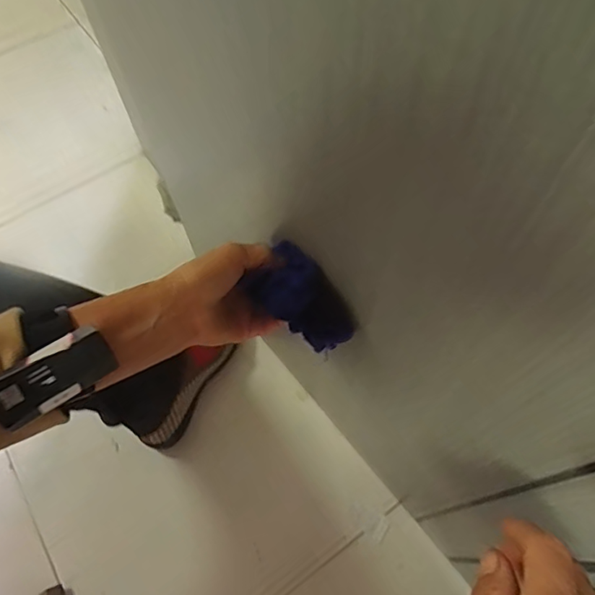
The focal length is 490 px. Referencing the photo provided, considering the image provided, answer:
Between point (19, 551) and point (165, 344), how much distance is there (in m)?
0.50

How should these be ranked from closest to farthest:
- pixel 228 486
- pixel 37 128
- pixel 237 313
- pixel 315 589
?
pixel 237 313
pixel 315 589
pixel 228 486
pixel 37 128

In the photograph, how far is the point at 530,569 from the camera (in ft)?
0.75

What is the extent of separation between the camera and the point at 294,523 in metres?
0.65

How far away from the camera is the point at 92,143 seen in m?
1.01

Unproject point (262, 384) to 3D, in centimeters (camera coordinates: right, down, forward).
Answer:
(-5.3, 13.2, 73.4)

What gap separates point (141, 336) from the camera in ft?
1.12

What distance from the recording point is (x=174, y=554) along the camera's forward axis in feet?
2.12

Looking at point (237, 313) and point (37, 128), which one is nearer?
point (237, 313)

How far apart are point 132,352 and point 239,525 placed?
0.41 meters

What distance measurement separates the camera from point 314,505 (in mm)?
658

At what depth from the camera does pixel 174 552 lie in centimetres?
64.7

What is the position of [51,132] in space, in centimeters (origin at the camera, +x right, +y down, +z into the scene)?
(-52.5, -35.2, 103.5)

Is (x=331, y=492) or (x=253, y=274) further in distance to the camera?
(x=331, y=492)

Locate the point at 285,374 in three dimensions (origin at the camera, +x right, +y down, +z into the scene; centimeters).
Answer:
(-1.8, 11.7, 74.0)

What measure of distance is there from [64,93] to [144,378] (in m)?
0.83

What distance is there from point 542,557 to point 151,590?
55.7 cm

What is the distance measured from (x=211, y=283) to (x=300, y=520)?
1.402ft

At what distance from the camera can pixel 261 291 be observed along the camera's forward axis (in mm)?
382

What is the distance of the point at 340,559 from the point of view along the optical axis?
63.2 centimetres

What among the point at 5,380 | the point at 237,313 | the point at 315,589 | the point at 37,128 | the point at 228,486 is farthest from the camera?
the point at 37,128

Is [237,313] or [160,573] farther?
[160,573]

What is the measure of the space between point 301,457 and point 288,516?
7.9 centimetres
